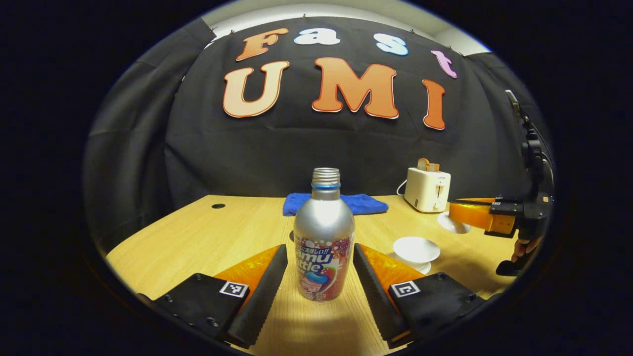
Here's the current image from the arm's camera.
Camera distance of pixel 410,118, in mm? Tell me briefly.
572 mm or so.

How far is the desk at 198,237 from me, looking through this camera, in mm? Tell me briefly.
Estimated at 263 mm.

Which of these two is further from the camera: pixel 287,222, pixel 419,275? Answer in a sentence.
Pixel 287,222 is farther.

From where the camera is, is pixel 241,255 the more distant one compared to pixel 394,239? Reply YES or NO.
NO

